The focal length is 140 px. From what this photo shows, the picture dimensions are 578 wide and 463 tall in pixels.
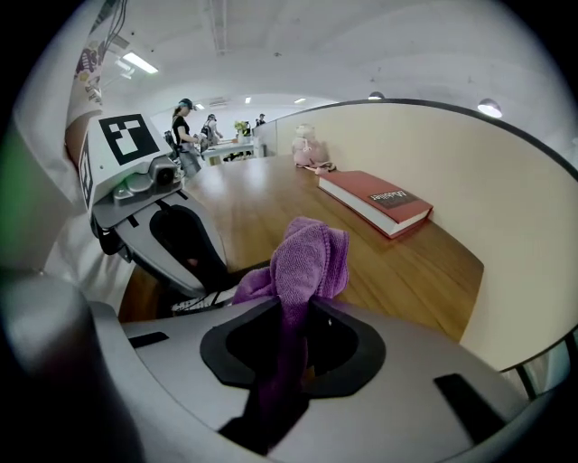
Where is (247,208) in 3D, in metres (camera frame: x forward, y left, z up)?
(0.281, 0.104, 0.046)

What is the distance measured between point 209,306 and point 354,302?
149mm

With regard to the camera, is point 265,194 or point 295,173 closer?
point 265,194

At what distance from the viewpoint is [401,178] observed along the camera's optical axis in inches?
11.40

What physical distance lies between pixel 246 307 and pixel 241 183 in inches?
16.35

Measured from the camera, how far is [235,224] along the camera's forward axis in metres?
0.236

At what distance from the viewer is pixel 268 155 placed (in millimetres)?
1540

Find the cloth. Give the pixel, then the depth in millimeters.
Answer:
[307, 257], 106 millimeters

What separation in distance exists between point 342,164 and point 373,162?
0.487ft

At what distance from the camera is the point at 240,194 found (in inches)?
13.39

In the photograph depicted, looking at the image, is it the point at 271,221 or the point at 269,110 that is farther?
the point at 269,110

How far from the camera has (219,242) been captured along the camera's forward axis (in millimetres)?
147

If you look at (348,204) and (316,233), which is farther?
(348,204)

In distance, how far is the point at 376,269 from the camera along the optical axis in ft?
0.518

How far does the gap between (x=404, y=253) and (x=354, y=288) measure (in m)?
0.111

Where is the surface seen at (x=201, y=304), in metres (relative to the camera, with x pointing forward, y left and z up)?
(0.112, 0.095, -0.075)

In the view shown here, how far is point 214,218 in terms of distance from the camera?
253 millimetres

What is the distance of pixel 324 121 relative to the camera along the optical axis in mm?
499
